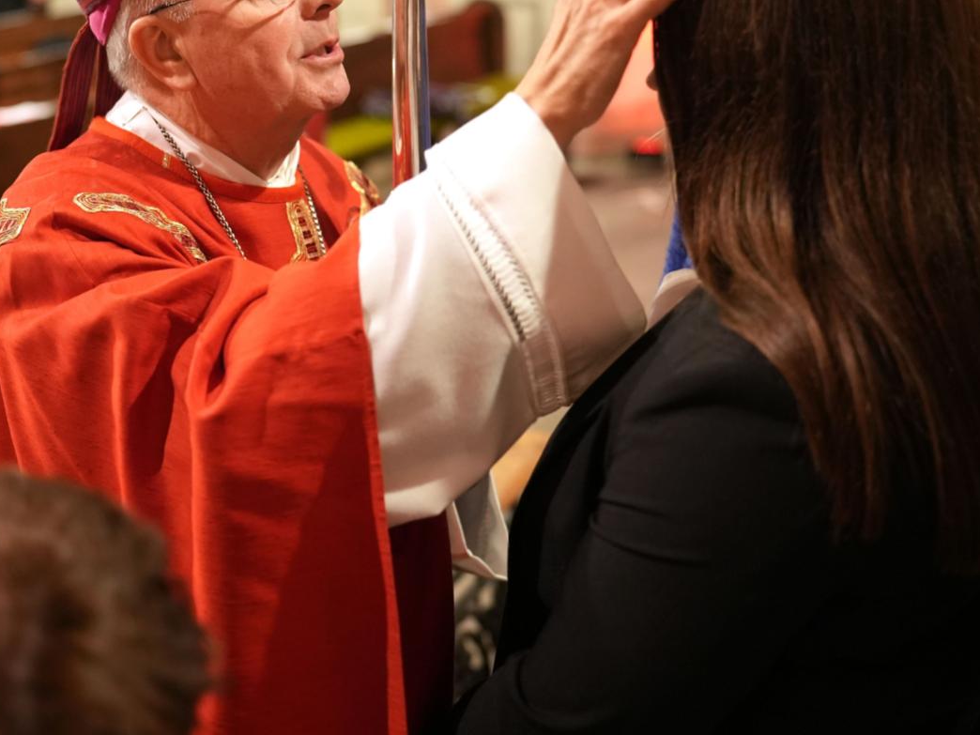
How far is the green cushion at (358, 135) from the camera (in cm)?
719.1
